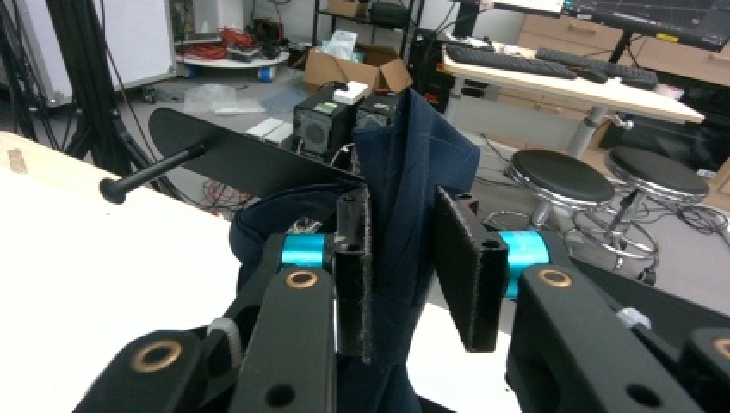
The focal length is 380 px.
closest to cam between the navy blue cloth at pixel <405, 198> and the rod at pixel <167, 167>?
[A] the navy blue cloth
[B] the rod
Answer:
[A] the navy blue cloth
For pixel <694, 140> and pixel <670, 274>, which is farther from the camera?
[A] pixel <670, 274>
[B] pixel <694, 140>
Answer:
[B] pixel <694, 140>
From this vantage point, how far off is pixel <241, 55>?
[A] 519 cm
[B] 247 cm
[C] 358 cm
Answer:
[B] 247 cm
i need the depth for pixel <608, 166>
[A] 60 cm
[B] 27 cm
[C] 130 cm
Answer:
[C] 130 cm
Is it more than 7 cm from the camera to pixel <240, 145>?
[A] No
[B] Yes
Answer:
[B] Yes
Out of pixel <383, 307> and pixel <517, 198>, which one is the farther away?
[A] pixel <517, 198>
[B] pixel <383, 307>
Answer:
[A] pixel <517, 198>
